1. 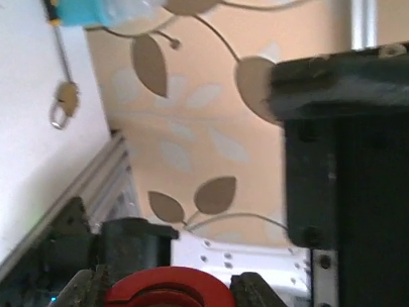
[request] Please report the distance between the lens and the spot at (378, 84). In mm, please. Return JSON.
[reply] {"answer_mm": 111}
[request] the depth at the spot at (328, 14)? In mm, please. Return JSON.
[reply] {"answer_mm": 596}
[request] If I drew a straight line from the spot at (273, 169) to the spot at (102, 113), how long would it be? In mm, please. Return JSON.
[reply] {"answer_mm": 319}
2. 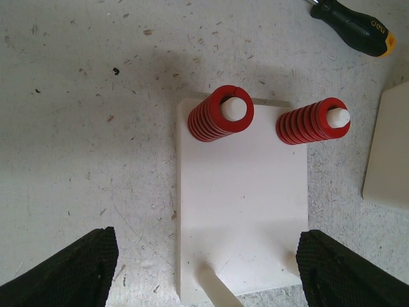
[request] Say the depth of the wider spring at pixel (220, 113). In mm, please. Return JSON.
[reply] {"answer_mm": 147}
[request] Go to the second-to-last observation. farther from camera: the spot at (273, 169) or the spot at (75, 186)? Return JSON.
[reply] {"answer": "spot at (273, 169)"}
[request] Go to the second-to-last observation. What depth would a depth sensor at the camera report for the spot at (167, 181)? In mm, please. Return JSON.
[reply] {"answer_mm": 774}
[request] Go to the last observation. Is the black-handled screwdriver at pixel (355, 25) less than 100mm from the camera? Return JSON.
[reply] {"answer": false}
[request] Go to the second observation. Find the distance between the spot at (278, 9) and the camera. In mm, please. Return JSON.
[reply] {"answer_mm": 245}
